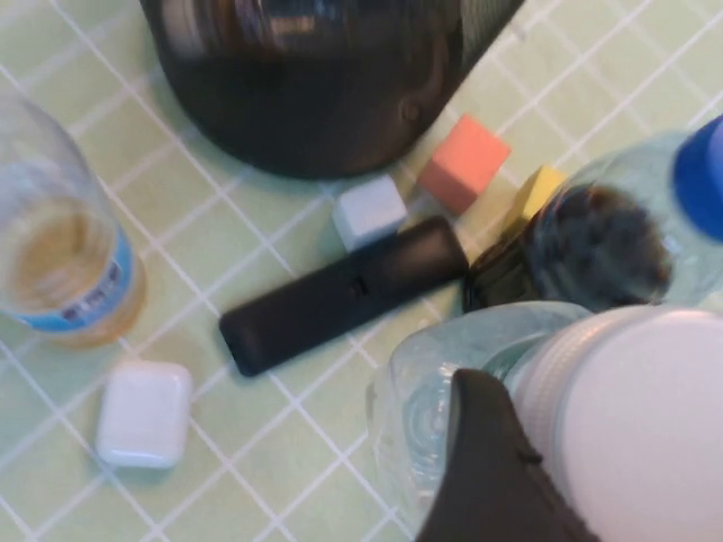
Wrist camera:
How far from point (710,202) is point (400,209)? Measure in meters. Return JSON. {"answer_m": 0.180}
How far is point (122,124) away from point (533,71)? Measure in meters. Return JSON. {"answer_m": 0.246}
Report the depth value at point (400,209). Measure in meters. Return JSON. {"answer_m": 0.365}
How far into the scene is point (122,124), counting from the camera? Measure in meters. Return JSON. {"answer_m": 0.386}
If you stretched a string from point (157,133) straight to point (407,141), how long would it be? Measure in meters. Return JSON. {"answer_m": 0.141}
